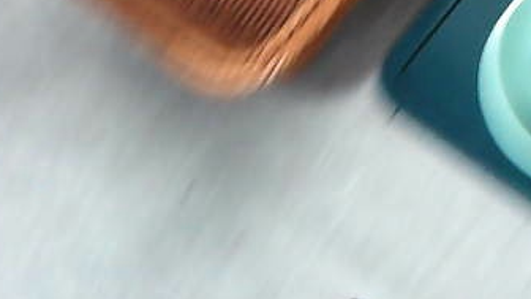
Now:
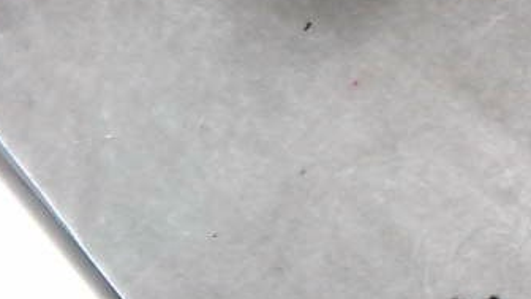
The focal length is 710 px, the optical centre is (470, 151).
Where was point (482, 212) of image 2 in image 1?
out of view
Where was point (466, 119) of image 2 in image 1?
[337, 270]
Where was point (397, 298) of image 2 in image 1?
out of view
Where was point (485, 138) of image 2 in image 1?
[354, 287]
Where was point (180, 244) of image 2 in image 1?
out of view
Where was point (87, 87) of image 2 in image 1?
out of view
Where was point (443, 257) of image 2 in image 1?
out of view
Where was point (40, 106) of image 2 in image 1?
out of view
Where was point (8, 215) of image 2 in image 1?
out of view
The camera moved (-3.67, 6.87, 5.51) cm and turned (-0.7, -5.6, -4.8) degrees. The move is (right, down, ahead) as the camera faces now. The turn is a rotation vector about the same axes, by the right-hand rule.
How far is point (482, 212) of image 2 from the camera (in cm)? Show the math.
In image 1: out of view, so can't triangulate
Depth by eye ~ 31.3 cm
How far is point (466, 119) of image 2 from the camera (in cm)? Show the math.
In image 1: (337, 270)
Lens distortion: small
Without the rotation = (337, 270) rotated by (0.7, 5.6, 4.8) degrees = (399, 251)
Parallax in y = 251 - 119 = 132 px
Pixels from centre = 251 - 151 = 100 px
Depth = (focal length * move down - pixels from centre * move ahead) / parallax = (710 * 6.87 - 100 * 5.51) / 132 = (4877.7 - 551) / 132 = 4326.7 / 132 = 32.8 cm
